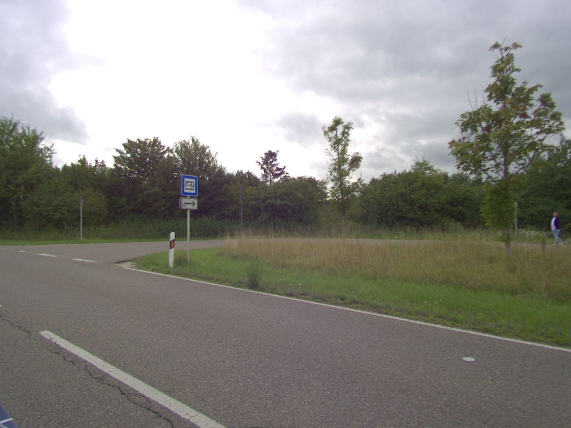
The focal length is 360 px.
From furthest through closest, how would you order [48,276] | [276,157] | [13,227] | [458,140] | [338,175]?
1. [276,157]
2. [13,227]
3. [338,175]
4. [458,140]
5. [48,276]

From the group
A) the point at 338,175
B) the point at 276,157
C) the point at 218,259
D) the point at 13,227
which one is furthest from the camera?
the point at 276,157

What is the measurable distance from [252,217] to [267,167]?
10.1 metres

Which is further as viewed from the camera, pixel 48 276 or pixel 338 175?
pixel 338 175

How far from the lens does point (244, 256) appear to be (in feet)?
40.0

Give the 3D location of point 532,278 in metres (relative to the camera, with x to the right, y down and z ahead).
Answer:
(5.07, 1.28, 7.75)

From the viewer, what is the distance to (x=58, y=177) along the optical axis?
2922 centimetres

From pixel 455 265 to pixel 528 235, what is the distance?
17431 mm

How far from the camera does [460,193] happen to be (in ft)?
96.5

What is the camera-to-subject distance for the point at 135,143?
30129 mm

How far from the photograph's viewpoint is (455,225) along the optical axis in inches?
993

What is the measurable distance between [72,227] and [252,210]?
1414cm

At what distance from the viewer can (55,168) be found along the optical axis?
3078cm

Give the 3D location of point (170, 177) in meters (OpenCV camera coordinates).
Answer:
(-9.25, -2.85, 27.94)

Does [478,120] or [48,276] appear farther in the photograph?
[478,120]

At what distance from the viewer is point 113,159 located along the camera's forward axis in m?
29.0

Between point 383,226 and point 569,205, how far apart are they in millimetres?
13920

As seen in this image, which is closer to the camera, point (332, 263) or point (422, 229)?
point (332, 263)

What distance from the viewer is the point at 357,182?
1501 cm

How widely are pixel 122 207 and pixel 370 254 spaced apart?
77.6ft

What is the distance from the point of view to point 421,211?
27729mm

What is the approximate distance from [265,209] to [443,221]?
13.5 meters

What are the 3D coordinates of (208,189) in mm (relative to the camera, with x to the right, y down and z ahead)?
(-6067, -1864, 27658)
